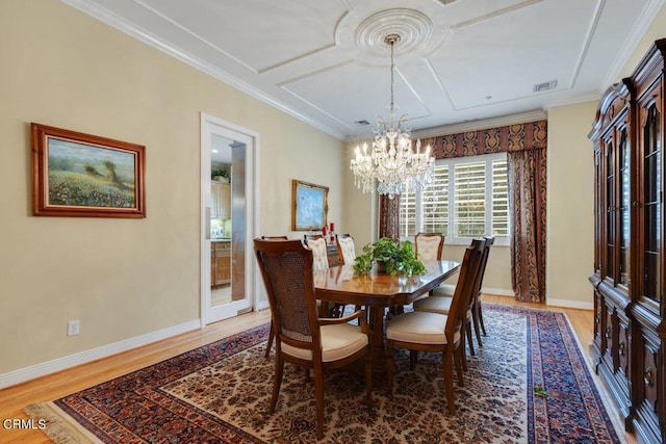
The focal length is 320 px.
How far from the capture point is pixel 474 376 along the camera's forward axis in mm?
2424

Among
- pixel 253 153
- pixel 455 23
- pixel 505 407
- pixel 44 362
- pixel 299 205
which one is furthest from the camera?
pixel 299 205

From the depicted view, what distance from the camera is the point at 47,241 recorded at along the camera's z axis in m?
2.43

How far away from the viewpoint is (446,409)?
1.98 metres

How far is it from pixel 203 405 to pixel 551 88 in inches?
206

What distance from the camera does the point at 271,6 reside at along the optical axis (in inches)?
105

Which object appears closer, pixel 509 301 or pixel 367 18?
pixel 367 18

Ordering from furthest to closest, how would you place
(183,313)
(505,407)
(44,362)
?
(183,313), (44,362), (505,407)

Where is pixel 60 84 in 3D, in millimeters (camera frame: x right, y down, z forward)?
(-2157, -1089, 2500)

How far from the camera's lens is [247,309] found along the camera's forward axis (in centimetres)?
428

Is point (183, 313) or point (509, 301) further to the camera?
point (509, 301)

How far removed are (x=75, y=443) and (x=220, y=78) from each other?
362cm

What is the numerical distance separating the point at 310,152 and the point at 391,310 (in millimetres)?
3309

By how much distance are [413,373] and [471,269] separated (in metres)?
0.98

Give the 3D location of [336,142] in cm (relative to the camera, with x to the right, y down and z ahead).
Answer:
(7, -159, 636)

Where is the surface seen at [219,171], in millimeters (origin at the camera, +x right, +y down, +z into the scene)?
(-1684, -753, 4660)

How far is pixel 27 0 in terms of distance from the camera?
7.64ft

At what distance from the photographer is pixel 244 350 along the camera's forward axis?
2918 mm

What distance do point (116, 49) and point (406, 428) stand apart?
3754 millimetres

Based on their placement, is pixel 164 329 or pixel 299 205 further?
pixel 299 205

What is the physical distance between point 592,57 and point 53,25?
201 inches

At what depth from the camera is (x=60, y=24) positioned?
8.19ft

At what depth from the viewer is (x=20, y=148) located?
2293mm
